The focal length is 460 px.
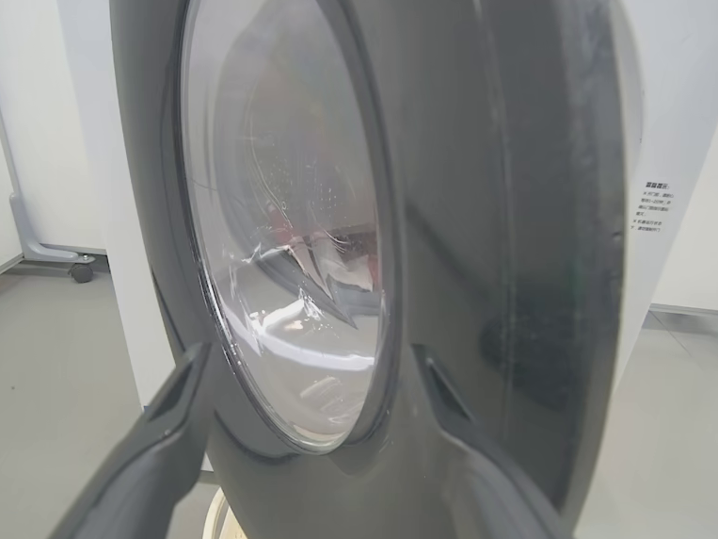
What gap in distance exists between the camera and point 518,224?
0.09 metres

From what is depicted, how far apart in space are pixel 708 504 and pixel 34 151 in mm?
1530

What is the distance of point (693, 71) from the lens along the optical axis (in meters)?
0.40

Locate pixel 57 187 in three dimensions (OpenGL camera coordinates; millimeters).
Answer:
(-766, 210, -1121)

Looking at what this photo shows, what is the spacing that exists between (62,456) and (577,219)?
82.6cm

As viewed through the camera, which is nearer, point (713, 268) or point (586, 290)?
point (586, 290)

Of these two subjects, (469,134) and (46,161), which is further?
(46,161)

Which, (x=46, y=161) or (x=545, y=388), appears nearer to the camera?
(x=545, y=388)

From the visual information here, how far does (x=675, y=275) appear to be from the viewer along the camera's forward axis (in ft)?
3.67

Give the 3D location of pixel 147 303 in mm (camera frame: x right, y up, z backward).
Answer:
(-248, -40, -518)

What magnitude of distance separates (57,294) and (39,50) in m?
0.58

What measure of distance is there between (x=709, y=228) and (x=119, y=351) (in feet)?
4.32

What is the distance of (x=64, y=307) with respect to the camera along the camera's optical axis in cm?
109.0

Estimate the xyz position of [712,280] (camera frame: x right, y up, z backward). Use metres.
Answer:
(0.823, -0.027, -1.119)

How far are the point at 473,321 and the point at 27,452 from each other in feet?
2.75

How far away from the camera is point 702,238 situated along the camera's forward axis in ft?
3.54

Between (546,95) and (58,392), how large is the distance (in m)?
0.97

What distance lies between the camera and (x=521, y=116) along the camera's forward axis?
0.273ft

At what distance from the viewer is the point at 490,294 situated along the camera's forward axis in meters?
0.09

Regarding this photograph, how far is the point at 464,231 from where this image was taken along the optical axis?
0.317 feet

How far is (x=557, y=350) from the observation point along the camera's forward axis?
89 mm
